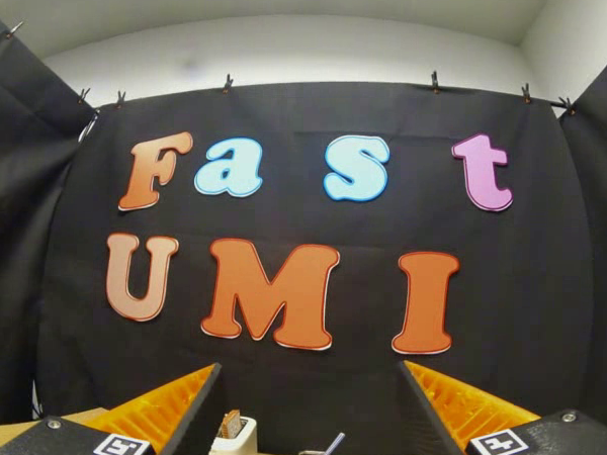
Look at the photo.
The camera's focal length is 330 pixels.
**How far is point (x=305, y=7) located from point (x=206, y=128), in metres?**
1.594 m

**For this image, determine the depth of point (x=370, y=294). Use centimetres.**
75.9 cm

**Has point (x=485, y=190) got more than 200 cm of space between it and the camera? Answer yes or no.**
No

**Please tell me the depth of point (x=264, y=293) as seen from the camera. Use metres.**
0.799 m

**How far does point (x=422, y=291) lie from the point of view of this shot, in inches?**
29.2 in

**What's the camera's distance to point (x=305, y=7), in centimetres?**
181.9 cm

